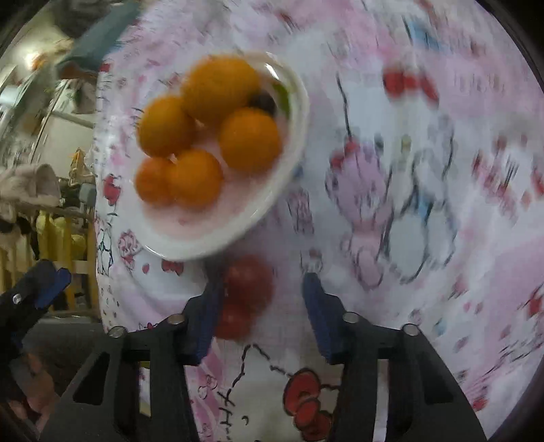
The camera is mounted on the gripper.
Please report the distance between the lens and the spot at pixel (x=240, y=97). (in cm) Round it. roughly 13 centimetres
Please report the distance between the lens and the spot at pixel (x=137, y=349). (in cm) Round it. roughly 6 centimetres
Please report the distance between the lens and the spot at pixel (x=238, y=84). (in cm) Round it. roughly 13 centimetres
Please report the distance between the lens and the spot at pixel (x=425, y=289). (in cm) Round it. roughly 9 centimetres
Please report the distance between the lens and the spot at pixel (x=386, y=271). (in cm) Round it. roughly 9 centimetres
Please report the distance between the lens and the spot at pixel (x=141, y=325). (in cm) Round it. roughly 18 centimetres
